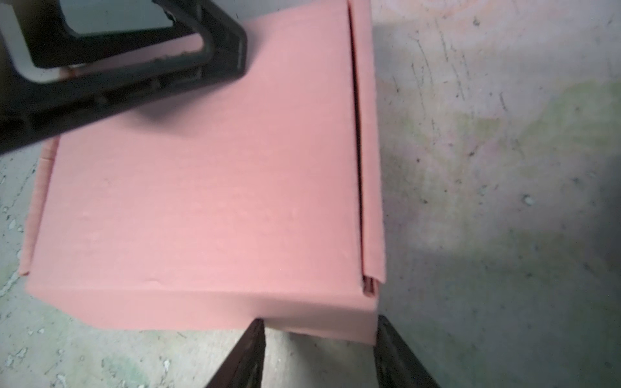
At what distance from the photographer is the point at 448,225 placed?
10.1 centimetres

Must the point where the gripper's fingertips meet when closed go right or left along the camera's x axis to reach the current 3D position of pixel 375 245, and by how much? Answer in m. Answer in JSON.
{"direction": "right", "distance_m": 0.019}

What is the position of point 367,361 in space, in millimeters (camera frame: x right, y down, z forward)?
(23, 67, 98)

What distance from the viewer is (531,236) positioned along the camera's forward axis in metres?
0.094

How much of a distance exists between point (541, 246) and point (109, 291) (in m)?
0.173

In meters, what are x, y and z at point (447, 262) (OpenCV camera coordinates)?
(0.059, 0.025, 0.098)

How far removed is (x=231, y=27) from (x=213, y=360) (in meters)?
0.141

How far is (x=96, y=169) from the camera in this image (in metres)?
0.092

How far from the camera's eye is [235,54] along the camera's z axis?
0.082 meters

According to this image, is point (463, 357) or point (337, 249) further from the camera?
point (463, 357)

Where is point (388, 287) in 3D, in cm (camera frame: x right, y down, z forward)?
(3.4, 3.7, 10.1)

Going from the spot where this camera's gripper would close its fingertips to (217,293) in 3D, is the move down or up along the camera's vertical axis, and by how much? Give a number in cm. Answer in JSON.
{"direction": "up", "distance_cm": 2.2}

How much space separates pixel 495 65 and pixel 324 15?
89 mm

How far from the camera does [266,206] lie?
0.245 ft

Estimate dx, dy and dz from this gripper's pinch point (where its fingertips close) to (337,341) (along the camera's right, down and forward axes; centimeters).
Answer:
(1.1, 1.0, 0.8)

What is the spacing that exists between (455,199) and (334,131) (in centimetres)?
6.8

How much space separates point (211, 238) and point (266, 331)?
0.199ft

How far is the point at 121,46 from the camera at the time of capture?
0.351 ft

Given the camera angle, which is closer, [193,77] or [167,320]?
[193,77]

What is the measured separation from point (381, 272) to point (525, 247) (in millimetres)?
76

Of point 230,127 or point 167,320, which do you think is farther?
point 167,320

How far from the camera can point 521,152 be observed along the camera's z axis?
100 mm

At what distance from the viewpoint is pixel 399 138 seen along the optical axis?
11.2 centimetres

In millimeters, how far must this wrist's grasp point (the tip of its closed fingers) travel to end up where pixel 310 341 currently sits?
16

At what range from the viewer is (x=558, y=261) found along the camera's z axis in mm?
90
